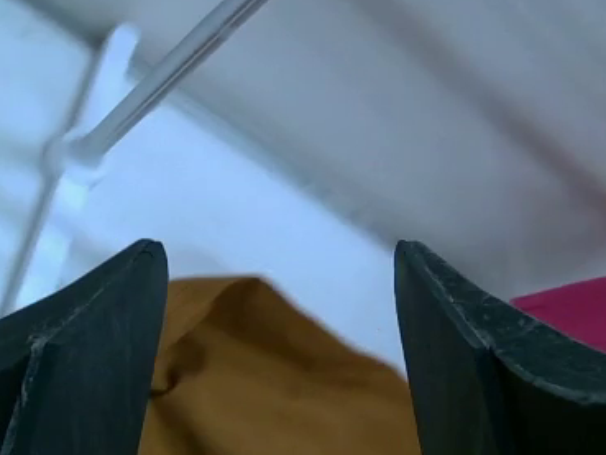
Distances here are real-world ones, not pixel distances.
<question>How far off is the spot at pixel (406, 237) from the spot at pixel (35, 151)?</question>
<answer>about 53.9 cm</answer>
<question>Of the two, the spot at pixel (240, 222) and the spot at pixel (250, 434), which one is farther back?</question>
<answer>the spot at pixel (240, 222)</answer>
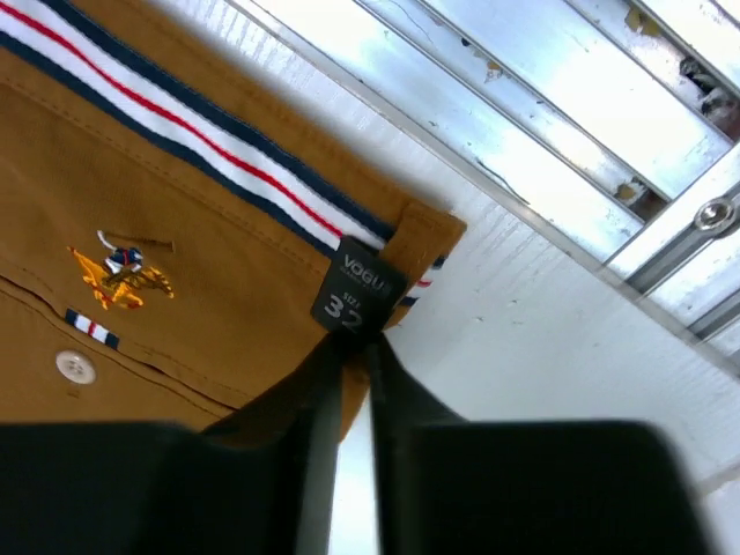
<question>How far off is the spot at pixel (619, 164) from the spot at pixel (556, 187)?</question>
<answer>about 1.8 cm</answer>
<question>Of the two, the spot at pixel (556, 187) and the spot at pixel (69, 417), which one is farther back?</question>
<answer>the spot at pixel (69, 417)</answer>
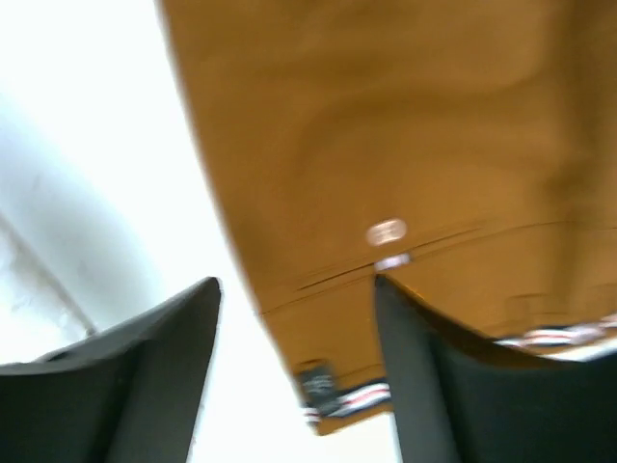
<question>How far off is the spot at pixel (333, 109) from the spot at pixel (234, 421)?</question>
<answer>about 21.1 cm</answer>
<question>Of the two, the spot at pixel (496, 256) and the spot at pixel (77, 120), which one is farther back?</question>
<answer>the spot at pixel (496, 256)</answer>
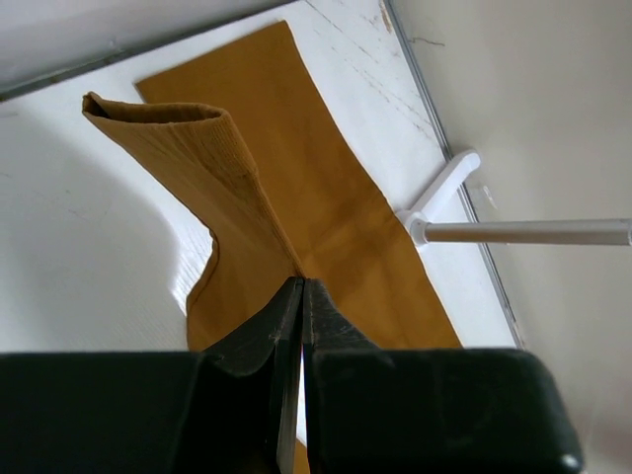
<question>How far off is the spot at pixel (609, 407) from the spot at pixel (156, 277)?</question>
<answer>about 80.8 cm</answer>
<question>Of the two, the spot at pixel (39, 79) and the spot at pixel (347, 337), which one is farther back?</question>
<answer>the spot at pixel (39, 79)</answer>
